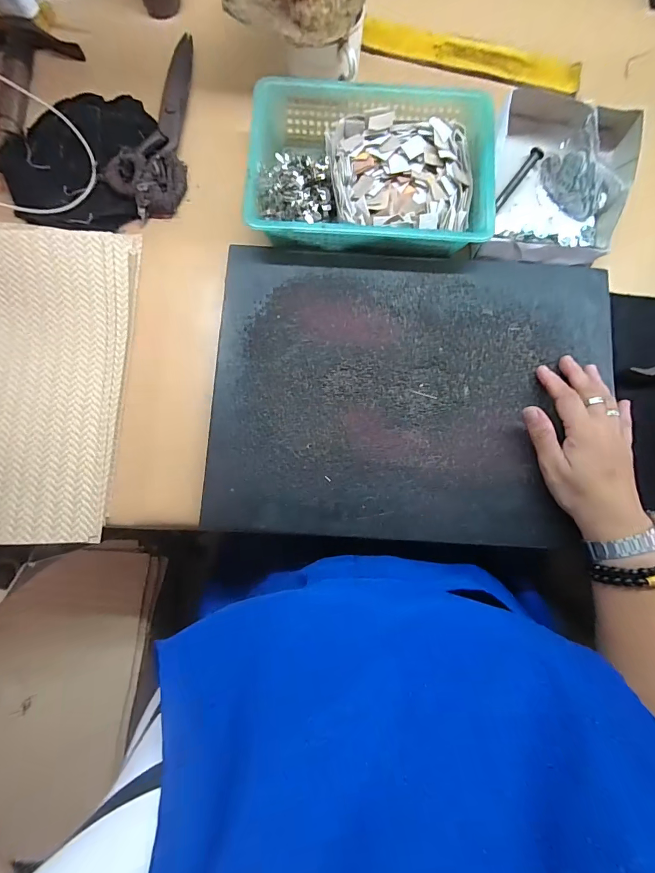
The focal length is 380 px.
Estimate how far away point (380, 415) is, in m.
0.38
